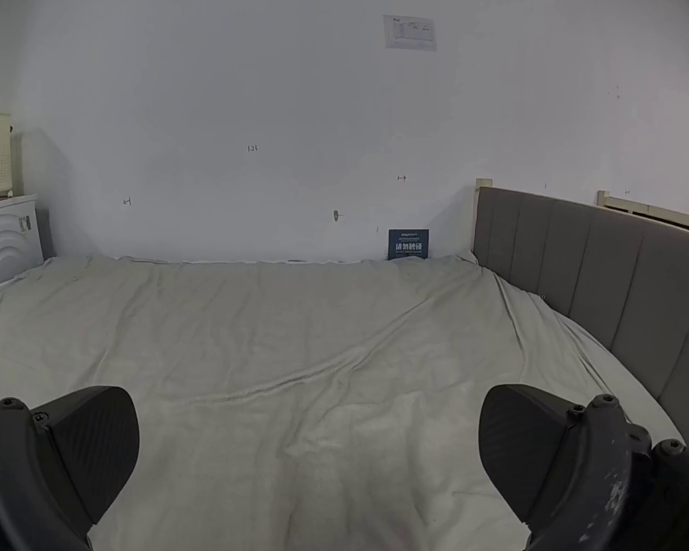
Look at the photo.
Would the spot at pixel <138, 81> be more than 200 centimetres from the camera in this shot? (yes/no)
=> no
The spot at pixel <250, 172> vs the spot at pixel <154, 339>, which is nearer the lens?
=> the spot at pixel <154, 339>
Calculate the distance from the spot at pixel <204, 183> to the spot at pixel <443, 400>. Answer in centimeters.
=> about 116.4 centimetres
